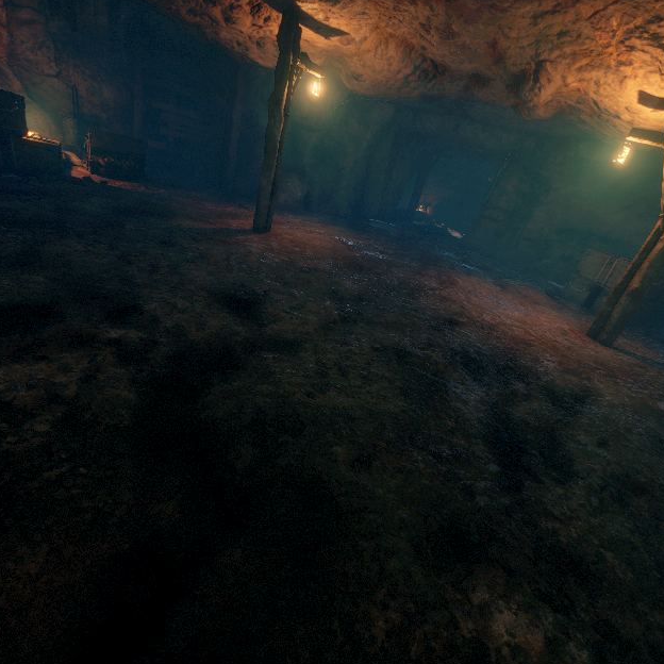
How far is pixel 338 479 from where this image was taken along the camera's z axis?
2631 millimetres

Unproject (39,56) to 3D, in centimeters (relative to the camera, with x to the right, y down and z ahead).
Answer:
(-945, -891, 1108)

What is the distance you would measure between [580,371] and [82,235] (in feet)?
28.5

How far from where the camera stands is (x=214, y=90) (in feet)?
40.0

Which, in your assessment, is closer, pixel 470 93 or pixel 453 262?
pixel 470 93

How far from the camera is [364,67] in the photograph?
10.1 meters

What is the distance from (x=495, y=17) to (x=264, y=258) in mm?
6464

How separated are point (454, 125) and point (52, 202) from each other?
15383 mm

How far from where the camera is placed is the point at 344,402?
137 inches

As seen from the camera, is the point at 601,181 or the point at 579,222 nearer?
the point at 601,181

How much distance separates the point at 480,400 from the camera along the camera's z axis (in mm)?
4302

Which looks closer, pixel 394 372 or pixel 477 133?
pixel 394 372

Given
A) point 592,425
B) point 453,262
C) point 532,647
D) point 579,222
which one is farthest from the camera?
point 579,222

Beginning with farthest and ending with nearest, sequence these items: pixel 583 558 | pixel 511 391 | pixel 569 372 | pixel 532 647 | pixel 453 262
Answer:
pixel 453 262, pixel 569 372, pixel 511 391, pixel 583 558, pixel 532 647

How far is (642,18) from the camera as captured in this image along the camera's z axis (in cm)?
519

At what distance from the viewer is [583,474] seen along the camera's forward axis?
3427 millimetres

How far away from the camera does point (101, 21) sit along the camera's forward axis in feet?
36.9

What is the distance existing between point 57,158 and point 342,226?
9009 millimetres

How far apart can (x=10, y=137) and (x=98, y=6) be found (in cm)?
624

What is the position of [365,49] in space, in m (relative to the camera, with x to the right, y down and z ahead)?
(0.95, -7.89, 9.46)

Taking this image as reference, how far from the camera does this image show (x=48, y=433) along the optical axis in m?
2.26

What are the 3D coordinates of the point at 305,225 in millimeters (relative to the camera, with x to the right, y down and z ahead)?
(-894, -3708, 11817)

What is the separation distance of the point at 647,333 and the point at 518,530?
1051 centimetres
